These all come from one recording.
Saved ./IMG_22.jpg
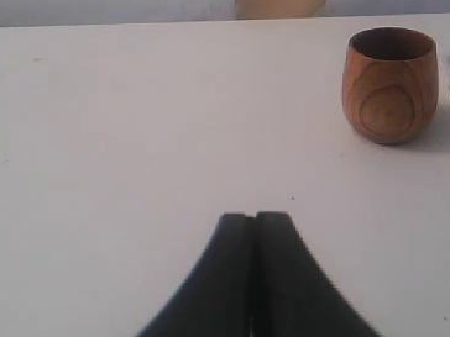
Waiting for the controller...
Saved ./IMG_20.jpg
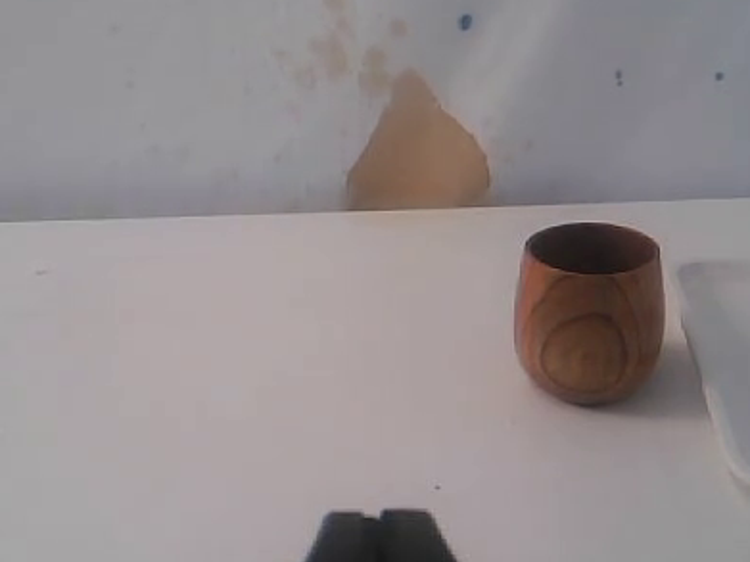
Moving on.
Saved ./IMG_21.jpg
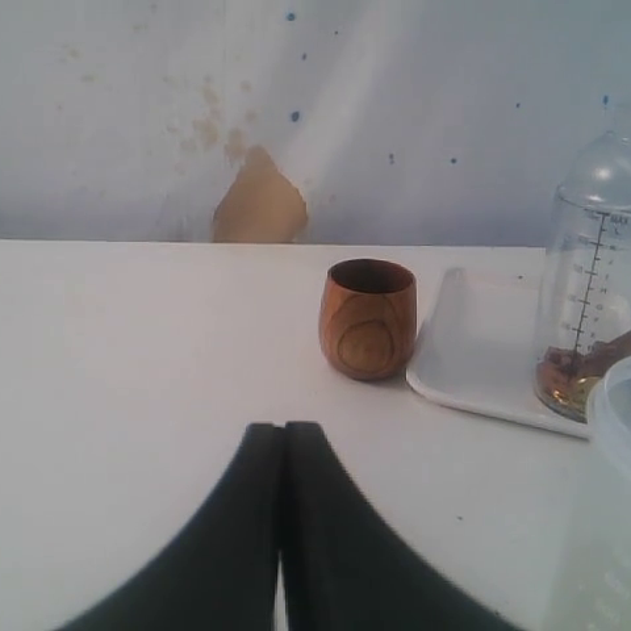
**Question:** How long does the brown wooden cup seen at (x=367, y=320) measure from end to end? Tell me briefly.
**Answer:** About 0.086 m.

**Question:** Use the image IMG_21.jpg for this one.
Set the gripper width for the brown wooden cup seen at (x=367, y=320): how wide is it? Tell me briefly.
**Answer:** Just about 0.061 m.

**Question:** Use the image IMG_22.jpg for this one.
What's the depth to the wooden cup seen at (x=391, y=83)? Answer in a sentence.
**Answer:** The wooden cup seen at (x=391, y=83) sits about 0.388 m away.

